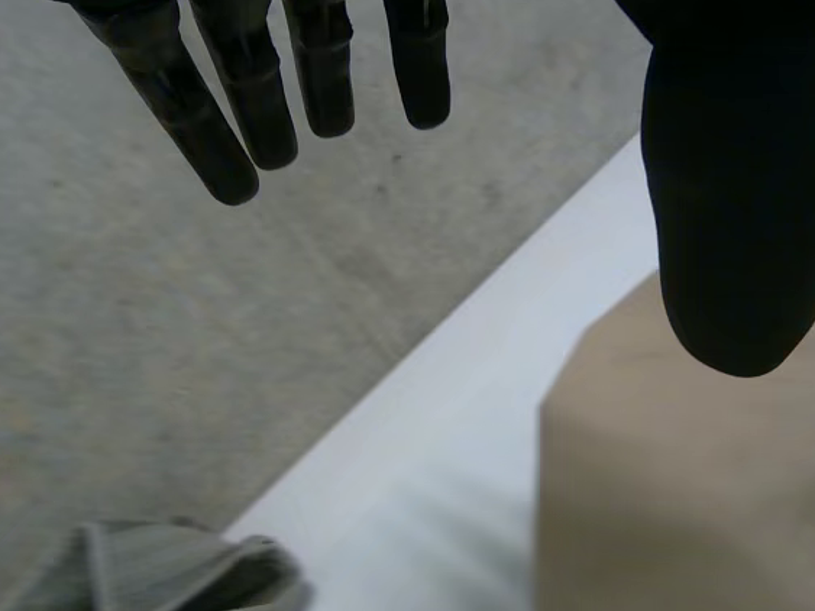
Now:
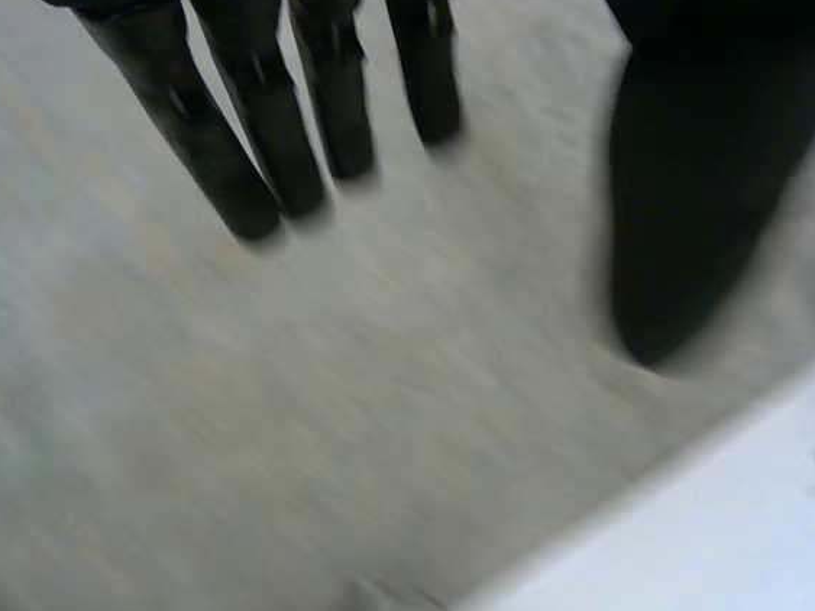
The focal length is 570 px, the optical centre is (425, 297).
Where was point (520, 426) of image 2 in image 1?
[262, 329]
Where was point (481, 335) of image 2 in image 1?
[201, 237]
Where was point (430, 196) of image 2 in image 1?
[110, 79]
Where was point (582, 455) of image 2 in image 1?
[333, 347]
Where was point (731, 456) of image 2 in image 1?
[470, 321]
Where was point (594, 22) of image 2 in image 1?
out of view
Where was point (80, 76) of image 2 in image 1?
out of view
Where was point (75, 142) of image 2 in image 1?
out of view
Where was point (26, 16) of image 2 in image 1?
out of view
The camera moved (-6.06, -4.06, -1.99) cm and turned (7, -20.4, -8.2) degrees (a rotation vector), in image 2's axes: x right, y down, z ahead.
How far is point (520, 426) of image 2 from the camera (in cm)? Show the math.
Match in image 1: (262, 329)
Lens distortion: small
With the camera's turn undone = (262, 329) rotated by (-7, 20.4, 8.2) degrees = (460, 389)
Shift in x = 460 - 520 = -60 px
Pixels from centre = 460 - 425 = 35 px
Depth = (focal length * move right - pixels from centre * move ahead) / shift = (570 * (-6.06) - 35 * (-1.99)) / (-60) = (-3454.2 - (-69.65)) / (-60) = -3384.55 / (-60) = 56.4 cm
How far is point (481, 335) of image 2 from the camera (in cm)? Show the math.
Match in image 1: (201, 237)
Lens distortion: small
With the camera's turn undone = (201, 237) rotated by (-7, 20.4, 8.2) degrees = (420, 294)
Shift in x = 420 - 481 = -61 px
Pixels from centre = 420 - 425 = -5 px
Depth = (focal length * move right - pixels from centre * move ahead) / shift = (570 * (-6.06) - (-5) * (-1.99)) / (-61) = (-3454.2 - 9.95) / (-61) = -3464.15 / (-61) = 56.8 cm
